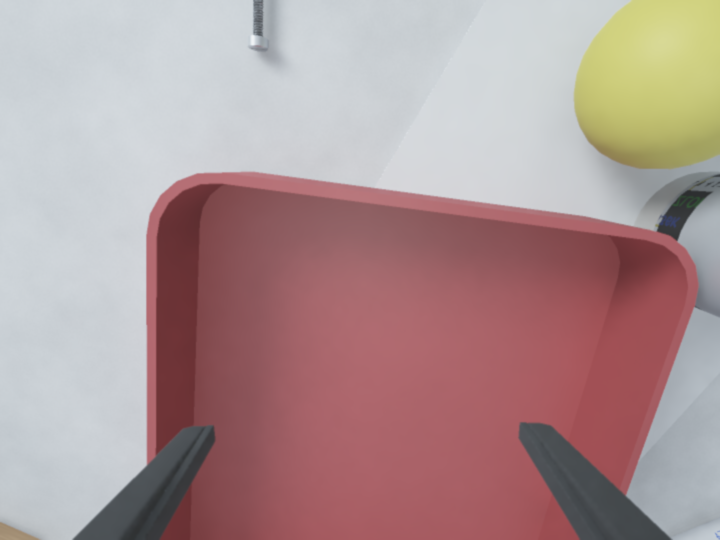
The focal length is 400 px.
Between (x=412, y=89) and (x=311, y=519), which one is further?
(x=311, y=519)

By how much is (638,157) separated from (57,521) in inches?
15.41

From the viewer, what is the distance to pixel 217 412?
23.6cm

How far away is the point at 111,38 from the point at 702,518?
44.8 cm

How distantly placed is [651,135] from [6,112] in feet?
0.96

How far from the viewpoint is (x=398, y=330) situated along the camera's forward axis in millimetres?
223

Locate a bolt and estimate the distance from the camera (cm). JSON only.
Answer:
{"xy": [258, 23], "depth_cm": 18.3}

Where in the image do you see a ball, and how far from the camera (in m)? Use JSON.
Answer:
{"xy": [653, 84], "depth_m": 0.138}

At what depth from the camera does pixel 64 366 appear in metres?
0.23

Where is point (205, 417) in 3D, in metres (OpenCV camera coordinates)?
(-0.093, 0.088, 0.237)

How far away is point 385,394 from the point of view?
233mm

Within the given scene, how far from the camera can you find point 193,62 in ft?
0.63

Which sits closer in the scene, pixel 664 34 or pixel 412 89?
pixel 664 34

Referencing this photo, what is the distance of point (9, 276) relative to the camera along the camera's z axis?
0.22 m

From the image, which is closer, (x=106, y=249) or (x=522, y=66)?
(x=522, y=66)

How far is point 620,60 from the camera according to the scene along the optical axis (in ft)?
0.47

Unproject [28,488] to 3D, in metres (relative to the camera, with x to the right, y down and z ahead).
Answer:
(-0.214, 0.141, 0.255)

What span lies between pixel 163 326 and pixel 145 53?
132 mm

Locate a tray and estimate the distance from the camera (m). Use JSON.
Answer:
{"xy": [397, 355], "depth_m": 0.227}

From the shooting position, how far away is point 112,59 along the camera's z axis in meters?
0.19
